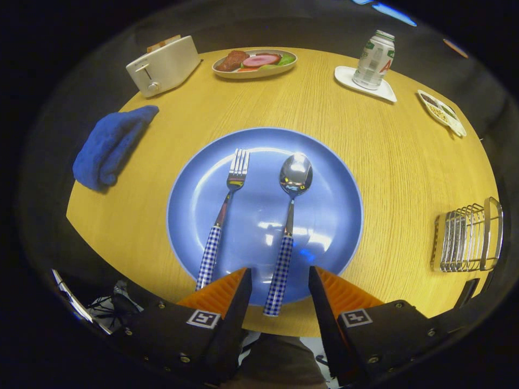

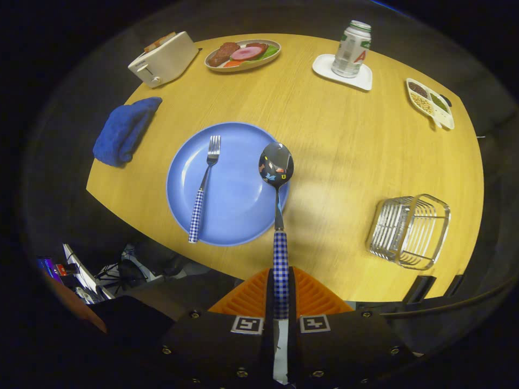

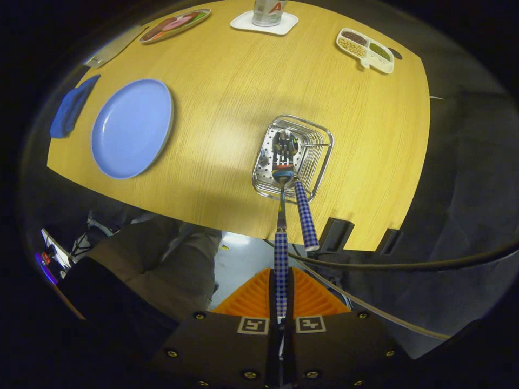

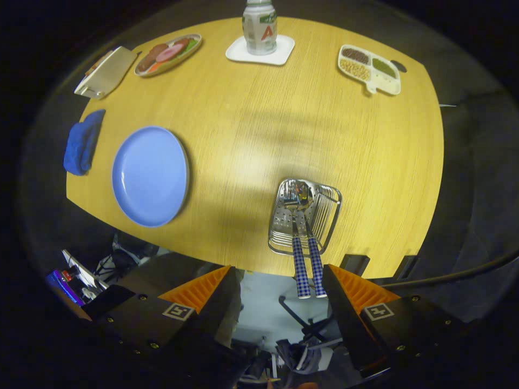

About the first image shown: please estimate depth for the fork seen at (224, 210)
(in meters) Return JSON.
{"result_m": 0.187}

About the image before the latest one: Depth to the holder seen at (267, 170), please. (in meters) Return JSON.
{"result_m": 0.280}

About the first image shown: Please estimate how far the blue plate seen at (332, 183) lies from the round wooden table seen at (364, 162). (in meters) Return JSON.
{"result_m": 0.074}

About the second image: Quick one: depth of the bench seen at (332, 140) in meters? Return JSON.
{"result_m": 0.270}

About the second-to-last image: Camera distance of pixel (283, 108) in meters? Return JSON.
{"result_m": 0.259}

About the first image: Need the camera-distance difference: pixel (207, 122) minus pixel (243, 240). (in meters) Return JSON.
{"result_m": 0.080}

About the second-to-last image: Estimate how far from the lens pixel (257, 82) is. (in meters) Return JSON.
{"result_m": 0.243}

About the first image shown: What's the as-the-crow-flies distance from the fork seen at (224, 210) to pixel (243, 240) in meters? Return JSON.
{"result_m": 0.042}

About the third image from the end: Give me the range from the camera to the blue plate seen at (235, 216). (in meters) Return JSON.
{"result_m": 0.275}

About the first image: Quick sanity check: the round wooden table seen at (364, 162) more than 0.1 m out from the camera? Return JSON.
{"result": true}

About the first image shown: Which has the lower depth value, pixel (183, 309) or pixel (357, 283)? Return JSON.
{"result": "pixel (183, 309)"}

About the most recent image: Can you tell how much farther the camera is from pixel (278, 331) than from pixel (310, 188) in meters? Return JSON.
{"result_m": 0.872}

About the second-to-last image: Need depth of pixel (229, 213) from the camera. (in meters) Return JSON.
{"result_m": 0.313}

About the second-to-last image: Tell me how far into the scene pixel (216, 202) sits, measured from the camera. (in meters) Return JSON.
{"result_m": 0.306}

